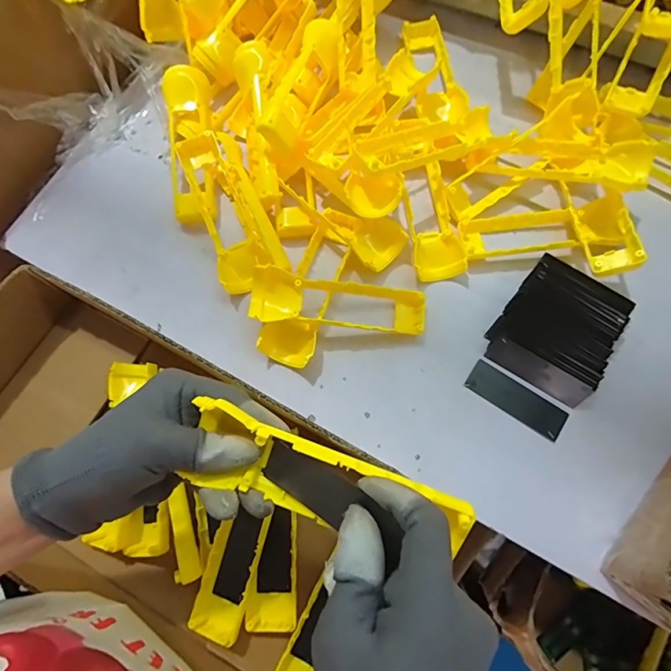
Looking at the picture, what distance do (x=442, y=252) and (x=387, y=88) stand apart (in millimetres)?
185

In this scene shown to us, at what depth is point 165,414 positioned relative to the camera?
23.5cm

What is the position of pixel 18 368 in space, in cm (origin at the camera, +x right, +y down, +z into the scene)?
(-33.0, 3.4, 42.7)

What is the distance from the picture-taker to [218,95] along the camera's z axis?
48.0cm

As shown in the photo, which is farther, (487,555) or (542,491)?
(487,555)

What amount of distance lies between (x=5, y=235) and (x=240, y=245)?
26.2 centimetres

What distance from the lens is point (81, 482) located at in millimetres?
213

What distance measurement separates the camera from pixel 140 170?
470 mm

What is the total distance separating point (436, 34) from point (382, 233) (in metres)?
0.28

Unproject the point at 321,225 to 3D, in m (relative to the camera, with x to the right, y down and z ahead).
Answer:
(-0.015, -0.112, 0.419)

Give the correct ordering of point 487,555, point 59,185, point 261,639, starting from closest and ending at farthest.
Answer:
point 261,639
point 59,185
point 487,555

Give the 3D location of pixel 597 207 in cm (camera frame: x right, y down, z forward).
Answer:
(26.2, -12.8, 41.1)

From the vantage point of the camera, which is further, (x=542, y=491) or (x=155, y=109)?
(x=155, y=109)

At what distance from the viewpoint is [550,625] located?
0.50 m

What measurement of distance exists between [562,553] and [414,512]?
24.6 centimetres

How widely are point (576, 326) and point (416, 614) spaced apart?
307 millimetres

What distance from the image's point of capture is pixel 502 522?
1.161 feet

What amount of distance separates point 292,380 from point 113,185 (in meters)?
0.31

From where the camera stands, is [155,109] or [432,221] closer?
[432,221]

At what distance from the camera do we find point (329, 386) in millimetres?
390

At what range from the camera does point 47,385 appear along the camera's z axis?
424mm

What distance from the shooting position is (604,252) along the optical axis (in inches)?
15.40

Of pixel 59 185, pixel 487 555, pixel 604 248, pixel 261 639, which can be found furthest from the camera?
pixel 487 555
